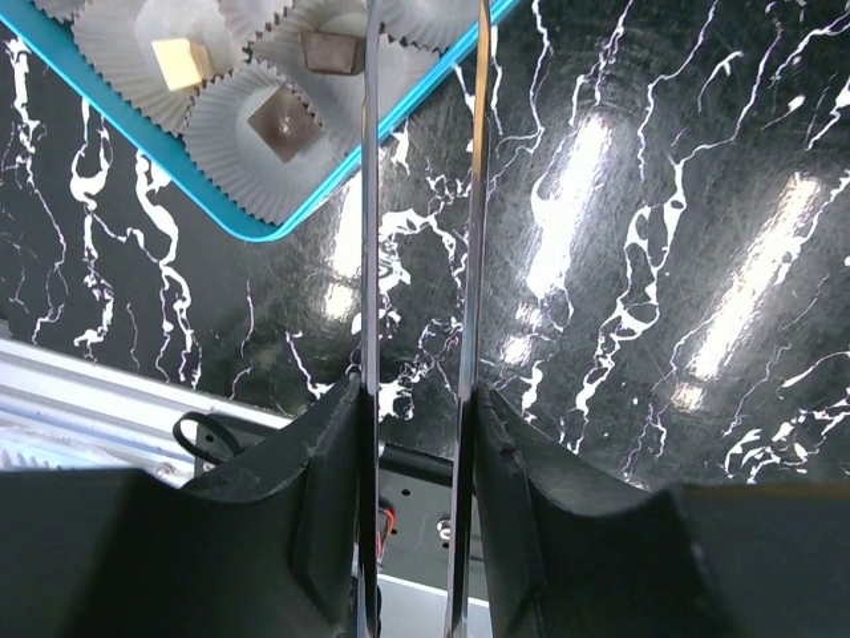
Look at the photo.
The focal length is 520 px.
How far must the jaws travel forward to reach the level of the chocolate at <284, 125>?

15.2 cm more.

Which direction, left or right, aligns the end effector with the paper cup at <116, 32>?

left

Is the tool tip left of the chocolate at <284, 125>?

no

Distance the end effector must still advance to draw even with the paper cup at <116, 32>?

I'd say 16.5 cm.

